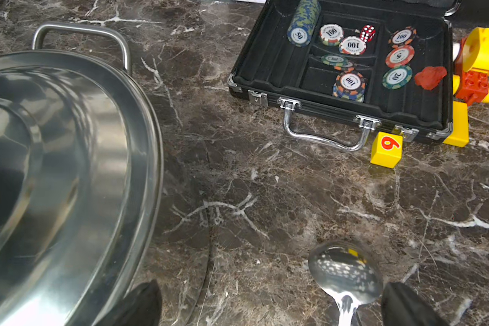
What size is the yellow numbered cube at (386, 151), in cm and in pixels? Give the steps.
Actual size ≈ 3.7 cm
Edges: (383, 166), (390, 134)
Size in the image = √((390 − 383)² + (166 − 134)²) = 33 px
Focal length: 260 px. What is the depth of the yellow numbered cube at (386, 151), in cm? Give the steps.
Depth = focal length × actual size / size in the image = 260 × 3.7 / 33 = 29.2 cm
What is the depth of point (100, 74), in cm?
19.4
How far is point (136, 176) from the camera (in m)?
0.150
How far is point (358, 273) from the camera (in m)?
0.234
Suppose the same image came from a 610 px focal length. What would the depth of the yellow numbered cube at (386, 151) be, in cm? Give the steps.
Depth = focal length × actual size / size in the image = 610 × 3.7 / 33 = 68.4 cm
